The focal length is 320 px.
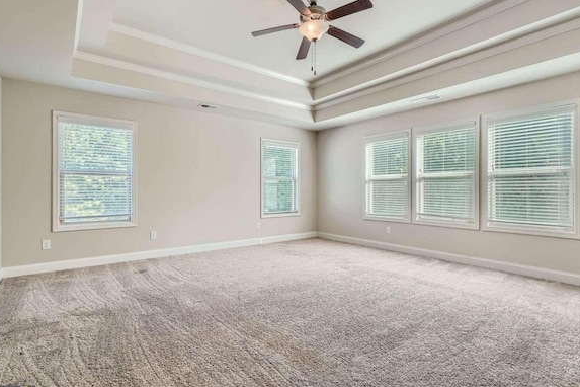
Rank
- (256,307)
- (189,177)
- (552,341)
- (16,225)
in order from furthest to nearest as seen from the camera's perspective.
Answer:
1. (189,177)
2. (16,225)
3. (256,307)
4. (552,341)

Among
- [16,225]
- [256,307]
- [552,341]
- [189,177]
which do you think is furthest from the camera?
[189,177]

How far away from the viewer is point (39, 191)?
4.23 meters

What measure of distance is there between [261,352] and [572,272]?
3881 mm

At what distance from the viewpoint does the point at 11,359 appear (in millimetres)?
2112

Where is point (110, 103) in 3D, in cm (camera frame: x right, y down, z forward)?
(-265, -133, 472)

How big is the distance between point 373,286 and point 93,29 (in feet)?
13.8

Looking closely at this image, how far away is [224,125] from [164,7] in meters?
2.58

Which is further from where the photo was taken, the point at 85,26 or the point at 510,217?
the point at 510,217

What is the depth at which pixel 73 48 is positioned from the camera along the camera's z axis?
3235 millimetres

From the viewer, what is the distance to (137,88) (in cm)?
435

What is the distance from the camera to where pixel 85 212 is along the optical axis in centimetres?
458

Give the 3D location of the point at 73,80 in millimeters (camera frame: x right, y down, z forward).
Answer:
(-2764, -1444, 4075)

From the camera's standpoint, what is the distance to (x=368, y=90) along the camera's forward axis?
523 cm

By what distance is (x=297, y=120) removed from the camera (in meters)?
6.19

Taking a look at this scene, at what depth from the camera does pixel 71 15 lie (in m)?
2.67

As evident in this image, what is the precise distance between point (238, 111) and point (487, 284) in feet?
14.8

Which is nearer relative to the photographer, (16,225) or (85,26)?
(85,26)

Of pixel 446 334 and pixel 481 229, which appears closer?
pixel 446 334

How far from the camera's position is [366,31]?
12.8ft

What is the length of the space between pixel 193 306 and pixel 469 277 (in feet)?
11.1

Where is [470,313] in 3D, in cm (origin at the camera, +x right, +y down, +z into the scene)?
(165, 110, 287)

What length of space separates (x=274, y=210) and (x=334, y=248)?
1520 millimetres
